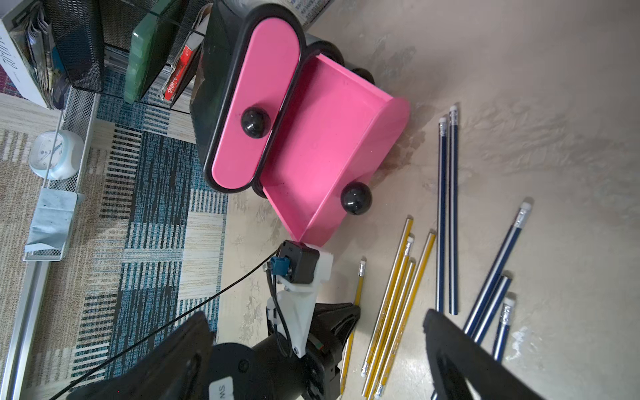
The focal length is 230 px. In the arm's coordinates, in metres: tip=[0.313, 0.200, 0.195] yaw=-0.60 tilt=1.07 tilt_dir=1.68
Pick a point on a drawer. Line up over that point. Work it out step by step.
Drawer: at (391, 138)
Where the gripper would land: (468, 294)
Offset right in the picture ≈ -0.024 m
Offset up in the picture ≈ 0.134 m
Picture right, in the arm's axes = (cos(yaw), sin(yaw)) = (cos(-0.60), sin(-0.60)) = (0.825, -0.565)
Picture up, in the arm's axes = (-sin(yaw), cos(yaw)) = (0.565, 0.825)
Move = offset right × picture right + offset up × picture up = -0.024 × (0.825, -0.565) + 0.134 × (0.565, 0.825) = (0.056, 0.124) m
Target = tip + move = (0.313, 0.200) + (0.056, 0.124) = (0.369, 0.324) m
Length of the move = √(0.056² + 0.124²) = 0.136 m
Lined up to begin with (within 0.02 m)? 0.136 ≥ 0.02, so no
